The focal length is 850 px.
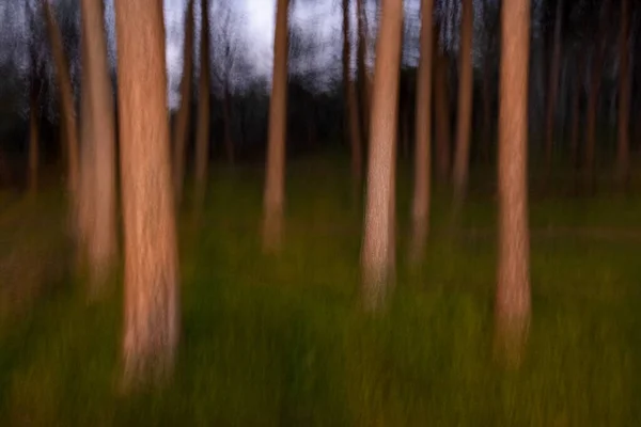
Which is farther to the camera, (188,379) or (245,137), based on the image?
(245,137)

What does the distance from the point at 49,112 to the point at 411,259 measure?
29.0 metres

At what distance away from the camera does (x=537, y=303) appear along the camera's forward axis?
38.0 ft

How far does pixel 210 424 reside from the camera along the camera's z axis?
714cm

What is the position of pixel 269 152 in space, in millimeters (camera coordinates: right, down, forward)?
(-1026, -1242, 17250)

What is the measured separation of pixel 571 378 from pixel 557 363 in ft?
1.55

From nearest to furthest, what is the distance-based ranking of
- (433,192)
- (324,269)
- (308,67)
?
(324,269) < (433,192) < (308,67)

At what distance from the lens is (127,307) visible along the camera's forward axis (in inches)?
341

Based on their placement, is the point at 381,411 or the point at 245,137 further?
the point at 245,137

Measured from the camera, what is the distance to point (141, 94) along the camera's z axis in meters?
8.30

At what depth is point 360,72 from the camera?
28.3 m

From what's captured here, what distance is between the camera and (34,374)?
8242 mm

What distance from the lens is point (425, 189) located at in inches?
639

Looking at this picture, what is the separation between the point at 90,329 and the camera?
9969mm

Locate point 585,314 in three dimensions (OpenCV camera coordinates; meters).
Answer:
(3.39, 1.29, 10.91)

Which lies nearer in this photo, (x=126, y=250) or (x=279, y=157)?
(x=126, y=250)

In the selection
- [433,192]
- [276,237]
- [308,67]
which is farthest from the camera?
[308,67]

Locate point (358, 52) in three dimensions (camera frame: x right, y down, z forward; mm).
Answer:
(1197, -5074, 26922)

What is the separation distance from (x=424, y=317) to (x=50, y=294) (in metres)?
5.62

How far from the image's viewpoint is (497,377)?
27.5ft

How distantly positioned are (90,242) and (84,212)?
2183 mm

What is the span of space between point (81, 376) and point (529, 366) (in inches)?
176

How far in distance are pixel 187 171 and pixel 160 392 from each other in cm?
3520
